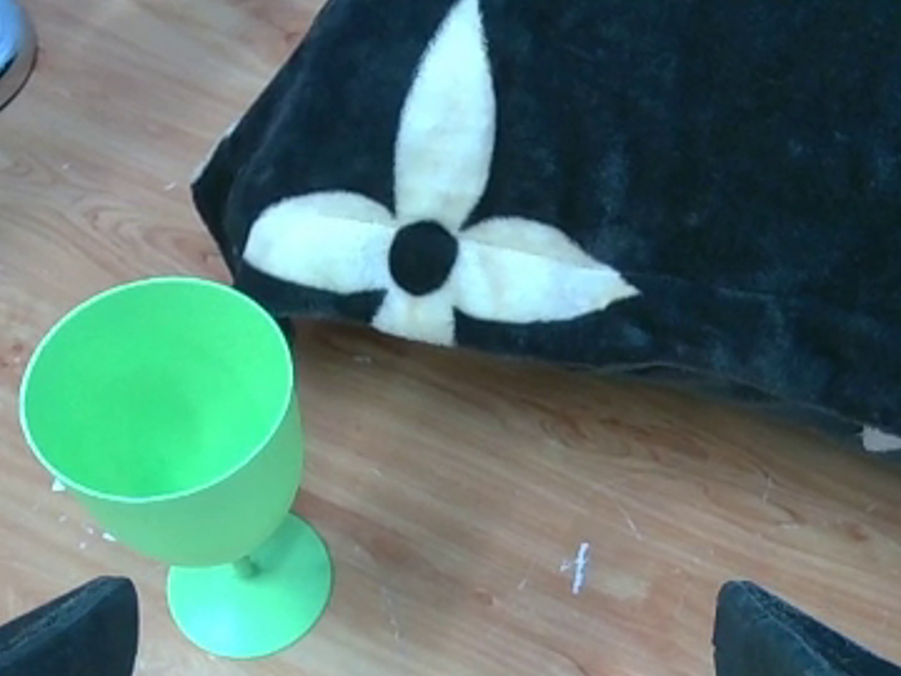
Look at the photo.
Question: Fill the blank with right or left so the sentence is incorrect for the camera view: 'The gripper is not to the ___ of the green cup.'
Return JSON.
Answer: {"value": "right"}

Question: From the wrist camera's view, if the gripper slides left, is it moving toward or away from the green cup? Return JSON.
Answer: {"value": "toward"}

